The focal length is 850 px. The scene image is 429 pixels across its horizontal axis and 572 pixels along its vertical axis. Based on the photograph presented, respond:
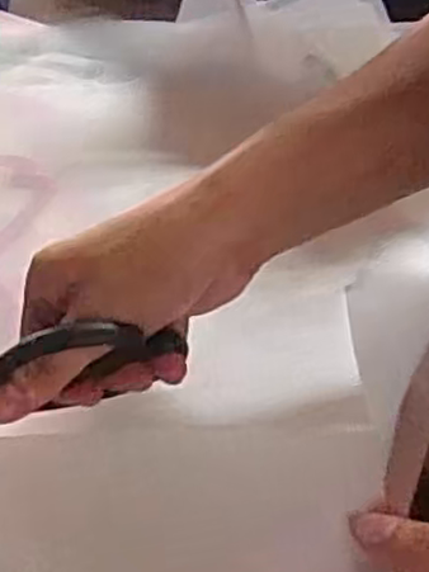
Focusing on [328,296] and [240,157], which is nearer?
[240,157]

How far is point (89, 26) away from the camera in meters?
0.702

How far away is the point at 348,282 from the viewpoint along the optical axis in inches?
18.98

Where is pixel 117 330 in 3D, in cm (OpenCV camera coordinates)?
(-3.8, 1.7, 35.3)

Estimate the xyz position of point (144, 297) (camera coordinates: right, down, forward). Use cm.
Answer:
(-2.8, 0.4, 35.6)

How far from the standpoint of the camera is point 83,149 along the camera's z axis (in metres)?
0.591

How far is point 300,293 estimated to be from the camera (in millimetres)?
477

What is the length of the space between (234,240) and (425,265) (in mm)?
173

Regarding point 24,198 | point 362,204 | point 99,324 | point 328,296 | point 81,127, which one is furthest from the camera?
point 81,127

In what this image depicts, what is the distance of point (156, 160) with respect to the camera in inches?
22.61

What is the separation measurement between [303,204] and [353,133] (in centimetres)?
3.8

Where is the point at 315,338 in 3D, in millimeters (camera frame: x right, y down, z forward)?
(53, 27, 454)

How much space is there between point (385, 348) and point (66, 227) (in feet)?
0.662

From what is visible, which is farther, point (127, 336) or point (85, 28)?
point (85, 28)

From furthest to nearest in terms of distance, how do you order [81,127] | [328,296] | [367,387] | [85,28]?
[85,28], [81,127], [328,296], [367,387]

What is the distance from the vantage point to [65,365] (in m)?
0.361

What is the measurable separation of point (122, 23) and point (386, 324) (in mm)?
355

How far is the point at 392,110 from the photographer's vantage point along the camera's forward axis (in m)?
0.365

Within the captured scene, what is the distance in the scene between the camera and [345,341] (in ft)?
1.476

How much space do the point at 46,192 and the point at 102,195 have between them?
0.038 metres

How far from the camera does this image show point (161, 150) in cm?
58.2

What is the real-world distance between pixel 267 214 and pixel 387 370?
0.122 m

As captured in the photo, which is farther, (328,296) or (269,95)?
(269,95)
